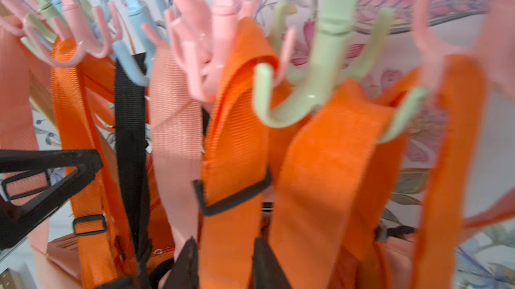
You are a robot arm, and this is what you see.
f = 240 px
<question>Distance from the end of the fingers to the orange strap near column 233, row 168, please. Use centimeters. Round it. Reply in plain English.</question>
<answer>The Euclidean distance from the gripper fingertips to the orange strap near column 233, row 168 is 4 cm.</answer>
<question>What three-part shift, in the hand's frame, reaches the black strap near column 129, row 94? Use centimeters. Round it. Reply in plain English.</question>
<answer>For the tool tip to get to the black strap near column 129, row 94, move it 8 cm to the left, 1 cm up and 12 cm forward.</answer>
